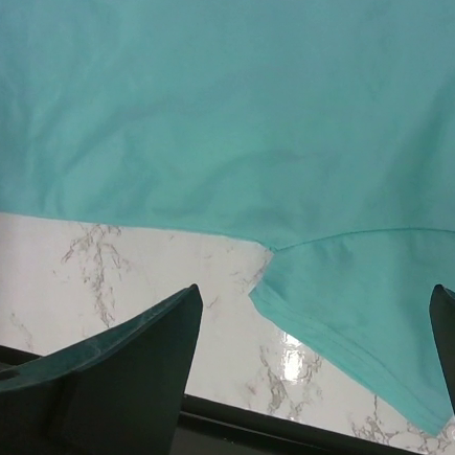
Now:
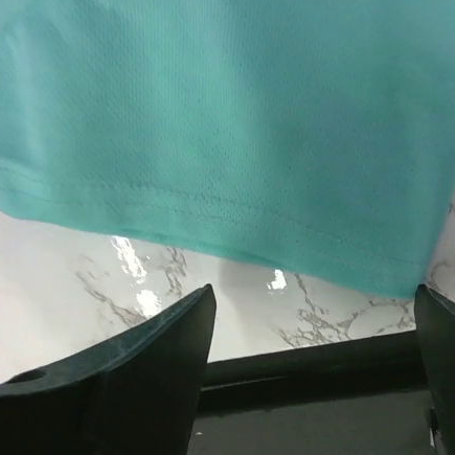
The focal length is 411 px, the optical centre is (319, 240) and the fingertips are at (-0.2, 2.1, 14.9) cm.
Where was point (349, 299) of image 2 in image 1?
[398, 421]
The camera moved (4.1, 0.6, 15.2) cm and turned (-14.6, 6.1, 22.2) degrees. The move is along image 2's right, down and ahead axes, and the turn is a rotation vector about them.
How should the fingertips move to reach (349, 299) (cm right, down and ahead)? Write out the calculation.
Same point in image 1: (398, 421)
Lens distortion: small
With the camera's turn undone = (398, 421) rotated by (14.6, -6.1, -22.2) degrees = (389, 276)
Shift in x = 389 - 349 = 40 px
Pixels from centre = 389 - 319 = 70 px
Depth = (focal length · move right - pixels from centre · move ahead) / shift = (411 · 4.1 - 70 · 15.2) / 40 = (1685.1 - 1064) / 40 = 621.1 / 40 = 15.5 cm
Right of the camera = (x - centre x) · depth / focal length = (349 - 319) · 15.5 / 411 = 1.1 cm
Down from the camera = (y - centre y) · depth / focal length = (299 - 240) · 15.5 / 411 = 2.2 cm
Offset = (right, down, depth) - fingertips = (1.1, 2.2, 15.5) - (-0.2, 2.1, 14.9) = (1.3, 0.1, 0.6) cm
Between the fingers? yes
